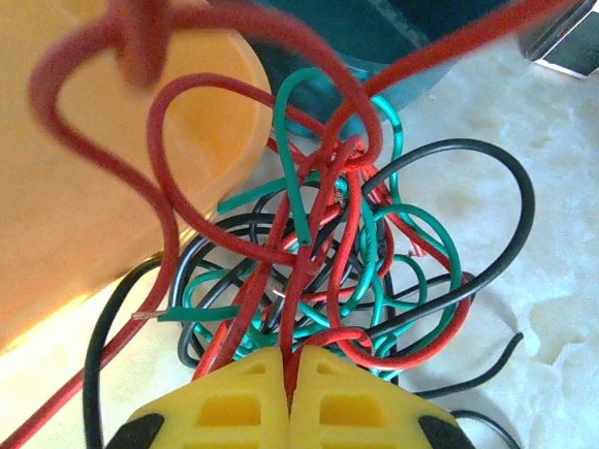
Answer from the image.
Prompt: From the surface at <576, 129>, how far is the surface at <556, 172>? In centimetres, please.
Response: 5.3 centimeters

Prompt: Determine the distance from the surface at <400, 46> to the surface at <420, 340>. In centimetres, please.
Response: 19.6 centimeters

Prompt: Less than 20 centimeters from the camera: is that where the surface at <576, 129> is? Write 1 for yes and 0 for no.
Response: 0

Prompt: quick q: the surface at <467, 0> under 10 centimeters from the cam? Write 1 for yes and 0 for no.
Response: 0

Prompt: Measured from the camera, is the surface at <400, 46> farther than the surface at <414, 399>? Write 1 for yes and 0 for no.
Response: 1

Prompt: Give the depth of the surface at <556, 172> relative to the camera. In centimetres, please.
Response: 26.1 centimeters

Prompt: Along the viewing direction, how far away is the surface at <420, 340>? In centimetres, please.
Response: 16.6 centimeters

